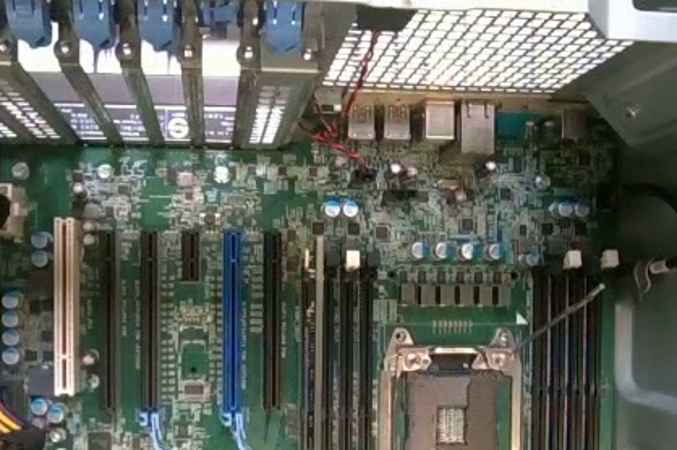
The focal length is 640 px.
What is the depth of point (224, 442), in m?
0.33
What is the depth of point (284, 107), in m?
0.26
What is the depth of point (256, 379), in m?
0.33
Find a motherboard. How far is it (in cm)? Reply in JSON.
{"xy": [238, 327], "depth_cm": 32.8}
